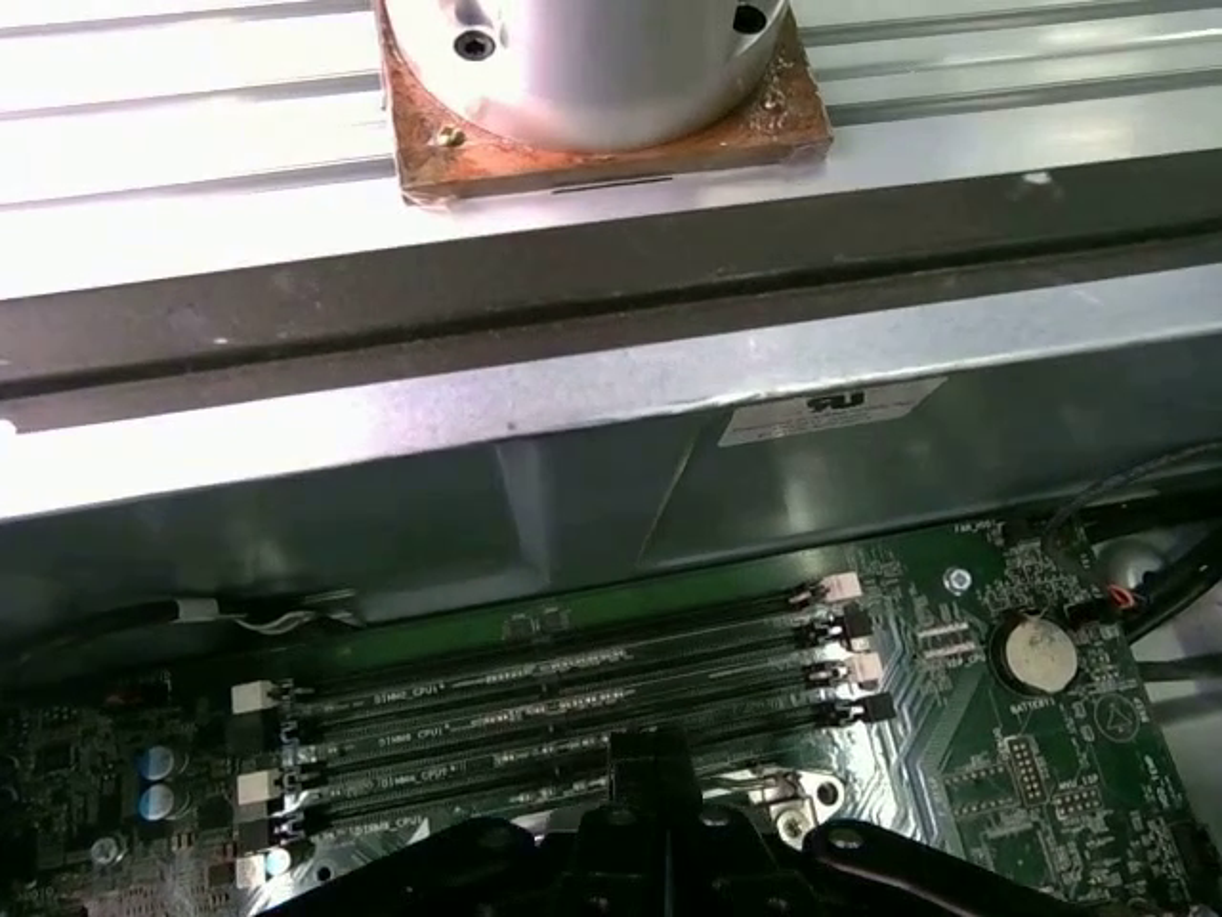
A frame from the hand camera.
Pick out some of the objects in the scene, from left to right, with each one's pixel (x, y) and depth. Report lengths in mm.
1. brown wooden block: [442, 157]; 263 mm
2. silver metal cylinder: [569, 75]; 242 mm
3. green computer motherboard: [944, 679]; 205 mm

